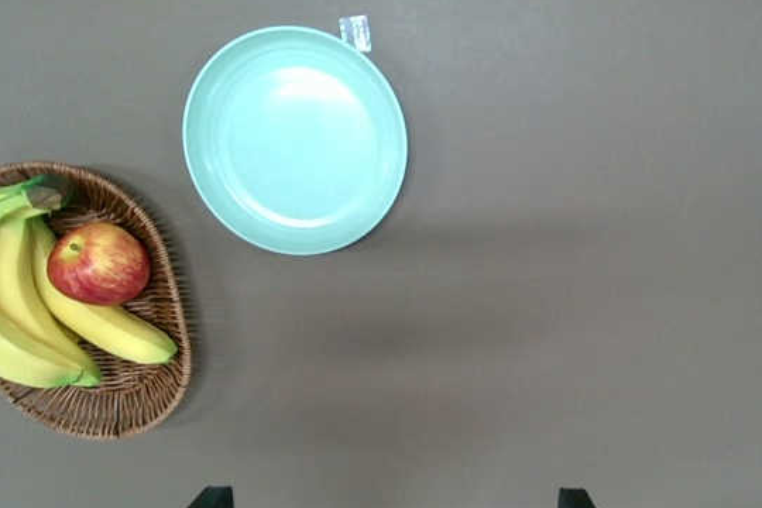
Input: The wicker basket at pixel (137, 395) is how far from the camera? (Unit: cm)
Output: 56.9 centimetres
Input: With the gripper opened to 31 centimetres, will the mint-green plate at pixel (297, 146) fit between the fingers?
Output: Yes
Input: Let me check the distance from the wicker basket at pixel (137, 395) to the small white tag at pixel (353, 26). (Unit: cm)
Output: 42.8 centimetres
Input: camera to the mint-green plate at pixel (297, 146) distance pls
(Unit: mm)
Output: 505 millimetres
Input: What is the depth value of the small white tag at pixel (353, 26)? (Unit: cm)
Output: 47.8 centimetres
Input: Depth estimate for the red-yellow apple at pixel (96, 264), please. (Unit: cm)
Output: 46.2 centimetres
